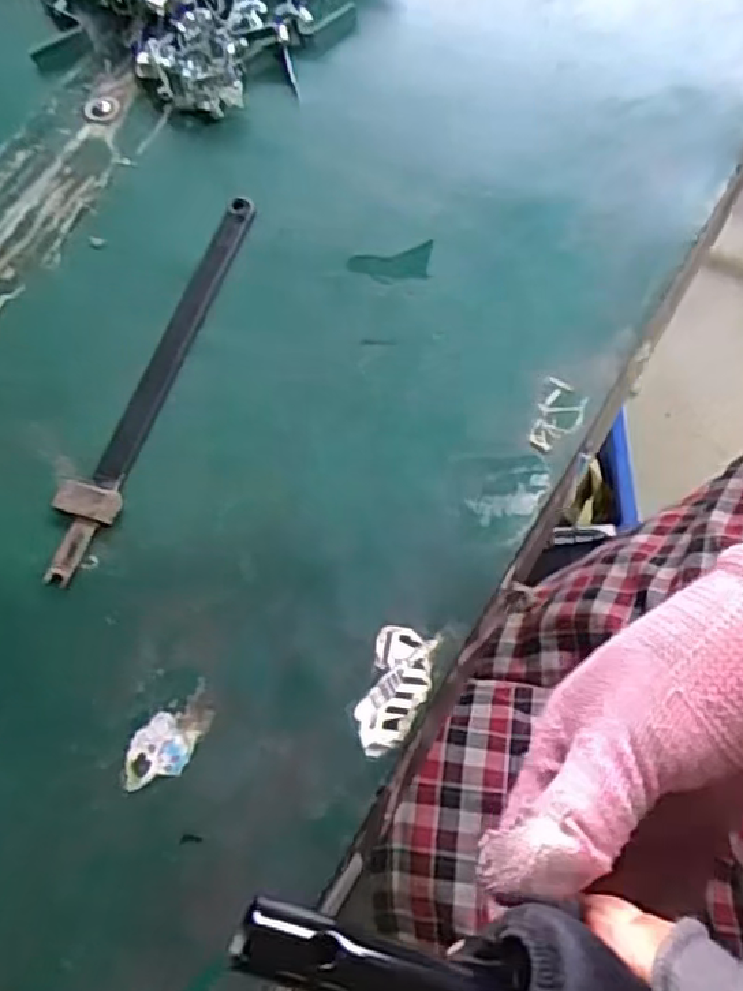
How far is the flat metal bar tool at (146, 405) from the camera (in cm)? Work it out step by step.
Edges: (243, 240), (50, 560)
Physical span parallel to the image plane ~ 14.7 cm
Apparent span = sqrt((243 - 50)**2 + (560 - 240)**2) = 374 px
Focal length ~ 870 px
Distance from the camera = focal length * physical span / apparent span = 870 * 14.7 / 374 = 34.2 cm
